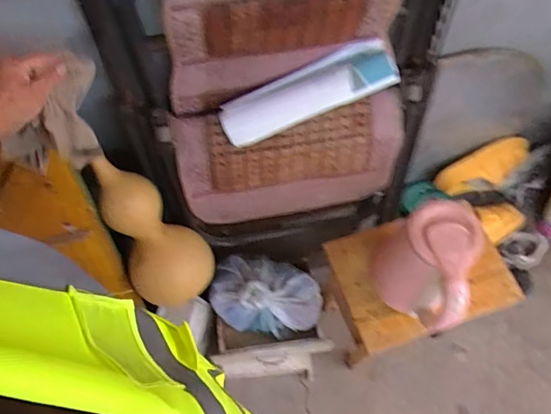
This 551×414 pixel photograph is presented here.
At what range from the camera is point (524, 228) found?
1.386 metres

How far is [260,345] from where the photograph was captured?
116.5cm

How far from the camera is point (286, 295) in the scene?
1147 mm

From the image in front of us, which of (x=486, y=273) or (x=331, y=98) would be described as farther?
(x=486, y=273)

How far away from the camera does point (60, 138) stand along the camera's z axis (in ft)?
1.960

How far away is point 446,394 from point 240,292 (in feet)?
2.105

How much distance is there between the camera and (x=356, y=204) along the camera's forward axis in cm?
112.0

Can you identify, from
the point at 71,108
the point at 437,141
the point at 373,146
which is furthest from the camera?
the point at 437,141

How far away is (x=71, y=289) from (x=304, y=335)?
90.1 centimetres

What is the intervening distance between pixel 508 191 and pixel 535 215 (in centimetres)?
11.5

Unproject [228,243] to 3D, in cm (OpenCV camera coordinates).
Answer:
(-11.8, 9.2, 115.7)

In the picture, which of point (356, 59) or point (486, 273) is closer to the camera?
point (356, 59)

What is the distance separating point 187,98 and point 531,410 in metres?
1.174

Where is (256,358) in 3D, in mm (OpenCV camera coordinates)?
(-48, 383, 1171)

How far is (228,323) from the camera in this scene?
47.06 inches

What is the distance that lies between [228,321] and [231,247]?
189mm

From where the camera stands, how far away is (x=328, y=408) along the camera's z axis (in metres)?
1.249

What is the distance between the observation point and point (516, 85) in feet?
3.789

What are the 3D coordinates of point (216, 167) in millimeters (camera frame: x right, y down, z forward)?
(-111, -74, 875)

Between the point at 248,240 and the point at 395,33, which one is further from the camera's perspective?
the point at 248,240

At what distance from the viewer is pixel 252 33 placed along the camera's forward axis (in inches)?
28.51

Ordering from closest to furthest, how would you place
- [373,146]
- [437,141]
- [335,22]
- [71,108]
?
[71,108] < [335,22] < [373,146] < [437,141]

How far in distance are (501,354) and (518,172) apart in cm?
55.6
